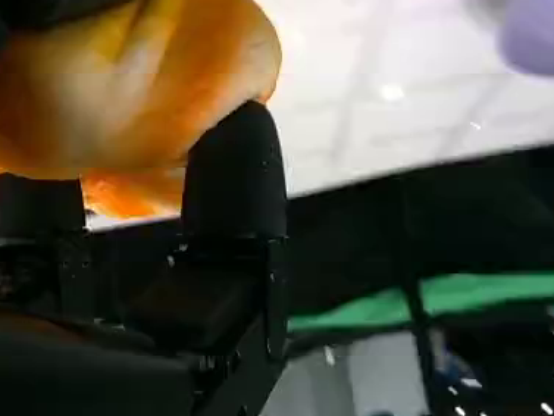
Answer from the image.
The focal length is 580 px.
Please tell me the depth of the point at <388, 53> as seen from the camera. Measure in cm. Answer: 30.0 cm
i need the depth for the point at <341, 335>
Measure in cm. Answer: 120.2 cm
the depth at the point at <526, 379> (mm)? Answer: 3303 mm
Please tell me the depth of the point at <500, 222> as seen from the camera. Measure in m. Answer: 0.899 m
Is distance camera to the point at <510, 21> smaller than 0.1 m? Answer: No
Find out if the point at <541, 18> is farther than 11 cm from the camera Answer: Yes
